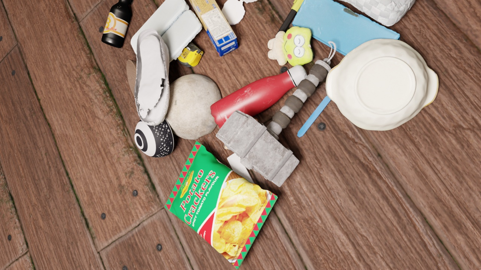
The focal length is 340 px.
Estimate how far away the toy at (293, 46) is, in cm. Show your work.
Edges: (267, 46), (311, 46)
True span parallel to the image plane ≈ 10.3 cm
Apparent span = 311 − 267 = 44 px
Depth = focal length × true span / apparent span = 340 × 10.3 / 44 = 79.6 cm
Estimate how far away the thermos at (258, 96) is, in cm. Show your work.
Edges: (214, 119), (306, 71)
True span parallel to the image plane ≈ 24.5 cm
Apparent span = √((306 − 214)² + (119 − 71)²) = 104 px
Depth = focal length × true span / apparent span = 340 × 24.5 / 104 = 80.1 cm
